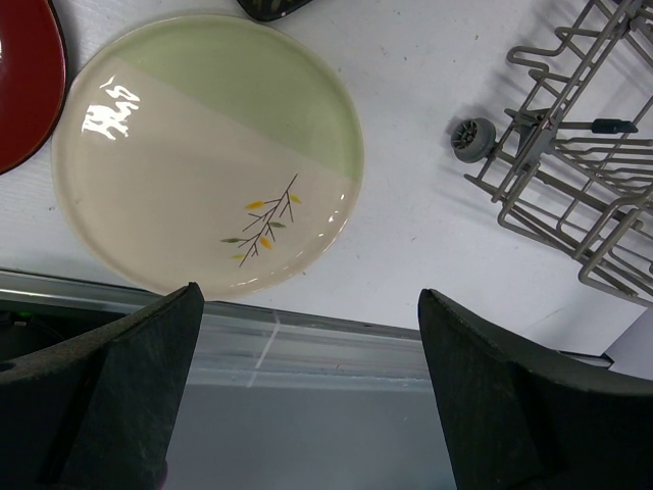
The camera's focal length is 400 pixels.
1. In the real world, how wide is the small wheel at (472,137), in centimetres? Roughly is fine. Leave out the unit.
3
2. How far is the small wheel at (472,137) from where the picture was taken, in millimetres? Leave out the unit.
305
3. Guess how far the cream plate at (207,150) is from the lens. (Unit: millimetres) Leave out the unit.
270
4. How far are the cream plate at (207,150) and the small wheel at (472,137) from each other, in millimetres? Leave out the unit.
197
